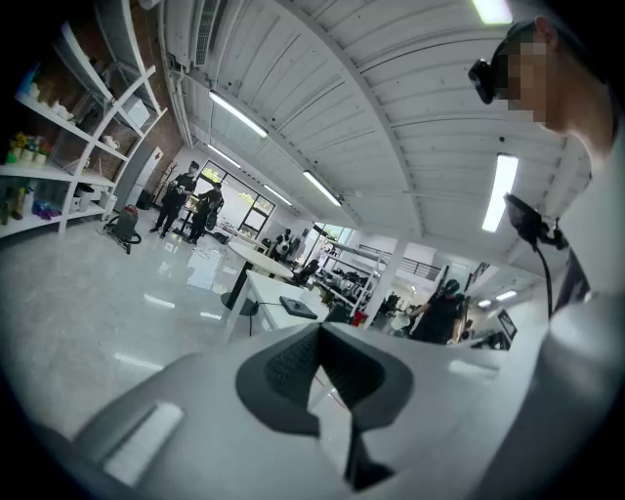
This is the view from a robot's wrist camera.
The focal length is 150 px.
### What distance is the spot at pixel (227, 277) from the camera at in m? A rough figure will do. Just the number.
2.5

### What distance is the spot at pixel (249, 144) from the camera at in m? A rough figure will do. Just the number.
3.0

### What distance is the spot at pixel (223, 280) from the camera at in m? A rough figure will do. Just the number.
2.3

